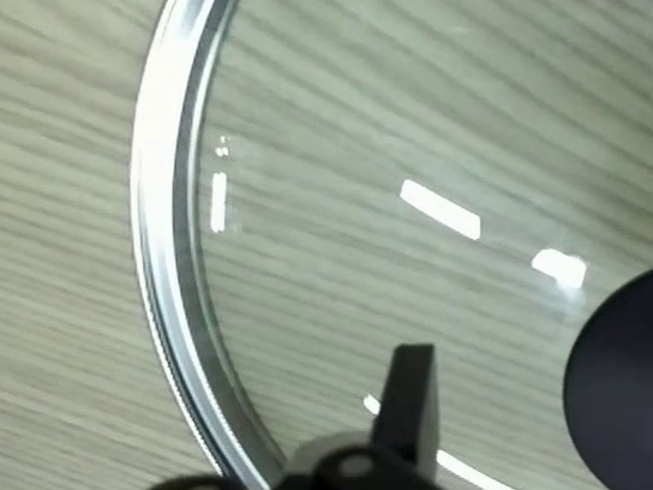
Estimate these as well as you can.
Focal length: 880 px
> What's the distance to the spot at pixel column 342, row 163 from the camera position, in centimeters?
Roughly 23.0 cm
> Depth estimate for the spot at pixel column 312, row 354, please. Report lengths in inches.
Roughly 9.9 in
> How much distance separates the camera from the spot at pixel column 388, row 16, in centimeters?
Roughly 21.3 cm
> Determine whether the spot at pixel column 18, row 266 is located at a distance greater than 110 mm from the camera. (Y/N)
Y
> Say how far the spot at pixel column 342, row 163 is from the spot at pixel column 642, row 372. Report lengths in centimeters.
Roughly 10.2 cm
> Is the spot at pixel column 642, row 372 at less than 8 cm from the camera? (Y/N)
N
